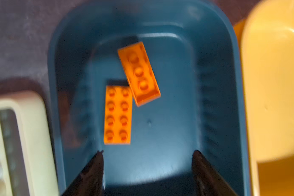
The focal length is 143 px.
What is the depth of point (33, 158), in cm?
14.9
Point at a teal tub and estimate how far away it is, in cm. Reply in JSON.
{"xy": [220, 66], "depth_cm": 14.6}
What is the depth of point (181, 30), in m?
0.175
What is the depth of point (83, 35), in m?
0.141
